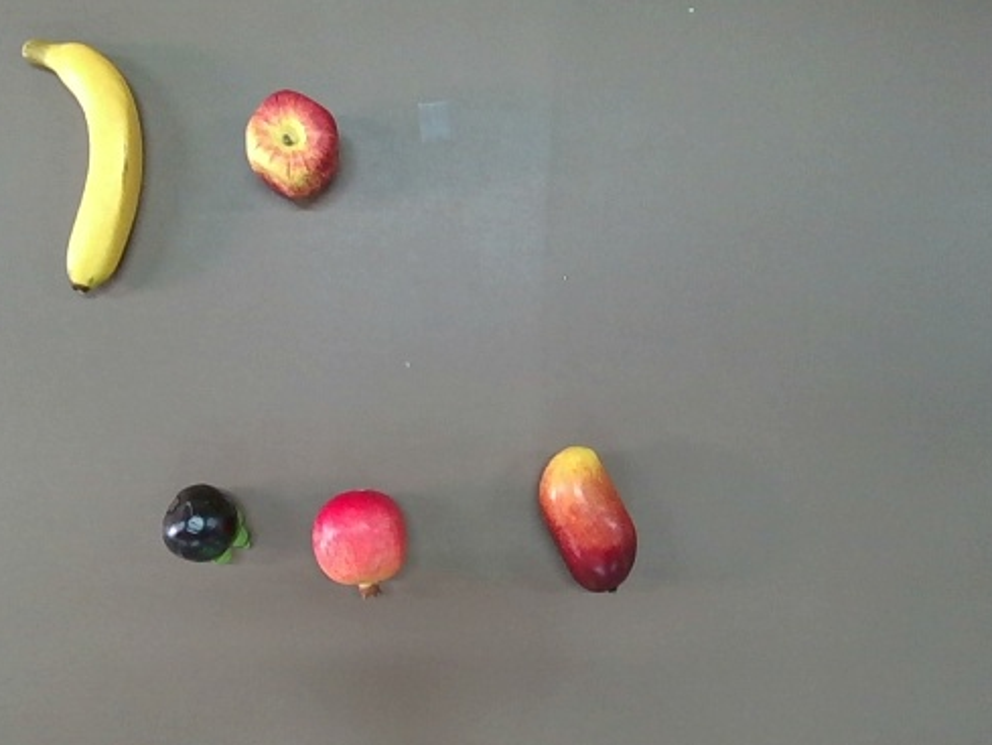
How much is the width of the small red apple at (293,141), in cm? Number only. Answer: 7.0
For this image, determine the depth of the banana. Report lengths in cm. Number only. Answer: 60.1
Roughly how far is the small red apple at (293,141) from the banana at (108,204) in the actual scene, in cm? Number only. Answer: 15.5
